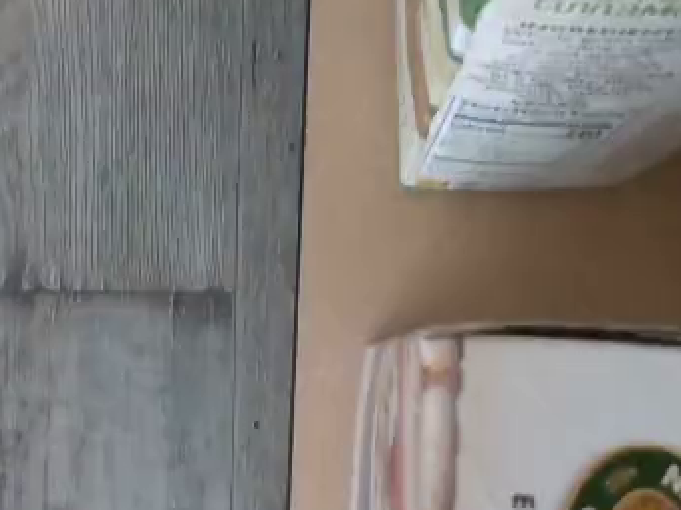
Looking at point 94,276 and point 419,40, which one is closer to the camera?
point 419,40

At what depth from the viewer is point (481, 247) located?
34.6 cm

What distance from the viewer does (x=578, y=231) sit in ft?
1.137

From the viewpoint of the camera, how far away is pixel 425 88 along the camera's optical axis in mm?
243

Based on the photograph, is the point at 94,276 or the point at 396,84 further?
the point at 94,276

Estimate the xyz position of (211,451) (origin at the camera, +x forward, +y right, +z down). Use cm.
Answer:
(42.0, -4.5, 6.8)

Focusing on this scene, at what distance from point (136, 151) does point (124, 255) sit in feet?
0.124

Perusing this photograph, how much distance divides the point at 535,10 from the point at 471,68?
0.117 feet

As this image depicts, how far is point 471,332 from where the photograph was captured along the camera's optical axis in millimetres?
146

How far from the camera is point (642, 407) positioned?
142 mm

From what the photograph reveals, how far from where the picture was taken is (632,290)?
344 mm

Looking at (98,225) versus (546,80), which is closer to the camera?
(546,80)

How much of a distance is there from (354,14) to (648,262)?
0.112m

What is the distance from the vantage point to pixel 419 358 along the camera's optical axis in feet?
0.491

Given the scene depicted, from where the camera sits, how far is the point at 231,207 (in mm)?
429

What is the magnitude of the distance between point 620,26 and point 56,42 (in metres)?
0.306

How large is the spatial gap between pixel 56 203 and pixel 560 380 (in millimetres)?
318

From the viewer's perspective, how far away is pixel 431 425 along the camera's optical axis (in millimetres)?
146

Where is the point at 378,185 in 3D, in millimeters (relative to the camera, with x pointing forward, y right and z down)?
(350, 11, -20)

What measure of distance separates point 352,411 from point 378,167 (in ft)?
0.233

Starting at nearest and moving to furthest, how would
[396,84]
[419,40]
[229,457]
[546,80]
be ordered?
[546,80]
[419,40]
[396,84]
[229,457]

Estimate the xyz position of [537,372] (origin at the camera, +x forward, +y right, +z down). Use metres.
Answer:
(0.143, 0.023, 0.014)

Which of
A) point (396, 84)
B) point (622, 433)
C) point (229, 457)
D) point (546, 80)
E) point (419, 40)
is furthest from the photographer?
point (229, 457)
